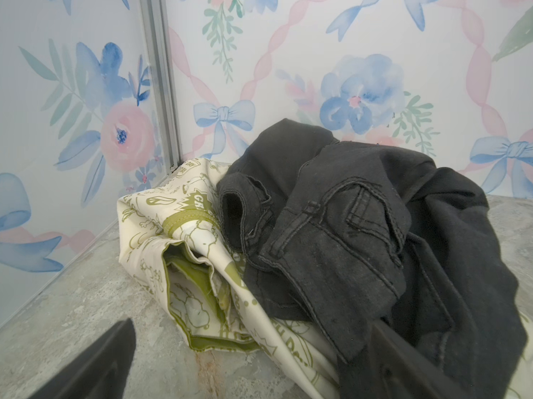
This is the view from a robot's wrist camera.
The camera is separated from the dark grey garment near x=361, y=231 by 166 mm.
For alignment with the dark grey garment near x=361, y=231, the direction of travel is right.
